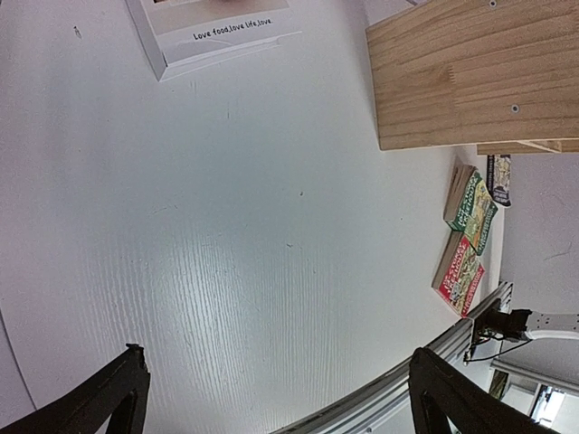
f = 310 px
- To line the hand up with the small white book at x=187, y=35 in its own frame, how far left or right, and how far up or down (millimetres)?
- 84 mm to the left; 129 mm up.
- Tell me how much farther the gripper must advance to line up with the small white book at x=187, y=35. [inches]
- 8.6 in.
